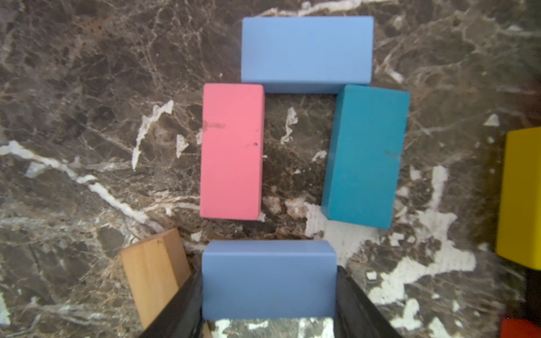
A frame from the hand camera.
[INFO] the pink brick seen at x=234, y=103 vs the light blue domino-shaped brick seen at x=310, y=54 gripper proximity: The pink brick
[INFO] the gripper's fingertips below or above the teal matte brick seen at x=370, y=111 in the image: Below
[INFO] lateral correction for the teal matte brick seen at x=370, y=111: Right by 46mm
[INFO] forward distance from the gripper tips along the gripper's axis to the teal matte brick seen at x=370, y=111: 27mm
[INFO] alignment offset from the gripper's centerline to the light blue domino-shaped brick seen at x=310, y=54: Right by 19mm and up by 93mm
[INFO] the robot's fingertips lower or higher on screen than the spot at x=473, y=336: Higher
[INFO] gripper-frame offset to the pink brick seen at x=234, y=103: Left by 17mm, up by 74mm and forward by 31mm
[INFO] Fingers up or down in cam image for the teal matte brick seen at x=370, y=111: Up
